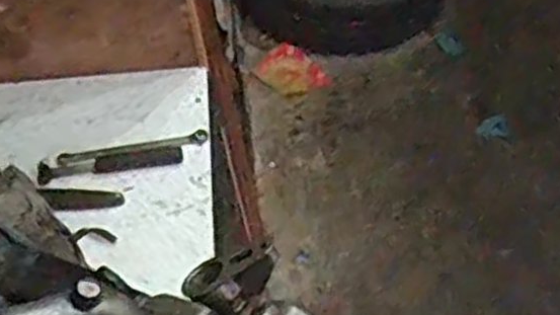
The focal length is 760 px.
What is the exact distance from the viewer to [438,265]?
5.059 ft

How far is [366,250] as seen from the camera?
1.58 m

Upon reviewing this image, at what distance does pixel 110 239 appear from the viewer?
2.910ft

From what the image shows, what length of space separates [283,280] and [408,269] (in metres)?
0.26

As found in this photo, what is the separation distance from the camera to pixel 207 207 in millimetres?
912

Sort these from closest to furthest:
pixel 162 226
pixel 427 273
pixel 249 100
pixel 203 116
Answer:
pixel 162 226 < pixel 203 116 < pixel 427 273 < pixel 249 100

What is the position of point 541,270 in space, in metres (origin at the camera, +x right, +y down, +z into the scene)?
(0.524, 0.227, 1.490)

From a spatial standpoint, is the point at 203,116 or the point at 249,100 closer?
the point at 203,116

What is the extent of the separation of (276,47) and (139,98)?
915 mm

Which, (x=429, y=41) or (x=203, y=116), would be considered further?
(x=429, y=41)

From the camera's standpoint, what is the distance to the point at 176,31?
994 mm

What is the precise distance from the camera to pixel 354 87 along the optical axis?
1.94 meters

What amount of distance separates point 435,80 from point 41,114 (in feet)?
3.86

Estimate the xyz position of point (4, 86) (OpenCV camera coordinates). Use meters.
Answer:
(-0.368, -0.094, 1.065)

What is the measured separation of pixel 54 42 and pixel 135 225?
0.28 m

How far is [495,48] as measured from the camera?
1.89 metres

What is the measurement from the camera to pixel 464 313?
4.932 feet

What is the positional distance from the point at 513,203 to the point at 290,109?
0.62 m

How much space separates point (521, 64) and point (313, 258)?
0.75 m

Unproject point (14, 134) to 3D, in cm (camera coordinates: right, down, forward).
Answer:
(-33.0, -2.8, 98.7)

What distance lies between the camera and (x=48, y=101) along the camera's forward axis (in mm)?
1037

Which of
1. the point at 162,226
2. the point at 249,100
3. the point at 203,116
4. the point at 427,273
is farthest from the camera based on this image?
the point at 249,100

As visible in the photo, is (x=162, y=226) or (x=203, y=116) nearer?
(x=162, y=226)
